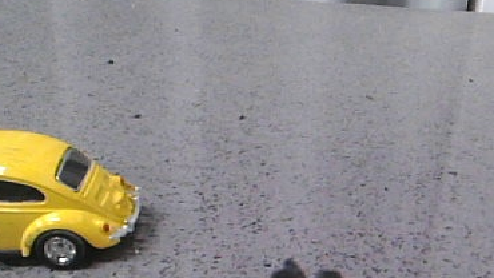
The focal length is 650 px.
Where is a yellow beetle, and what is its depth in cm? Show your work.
Location: (22, 191)
Edges: (5, 251), (9, 131)
Size in the image = sqrt((9 - 5)^2 + (251 - 131)^2) = 120 px
Physical size ≈ 4.8 cm
Depth = focal length * physical size / size in the image = 650 * 4.8 / 120 = 26.0 cm
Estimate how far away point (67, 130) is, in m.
0.359
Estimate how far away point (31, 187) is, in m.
0.245
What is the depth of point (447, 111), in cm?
42.2
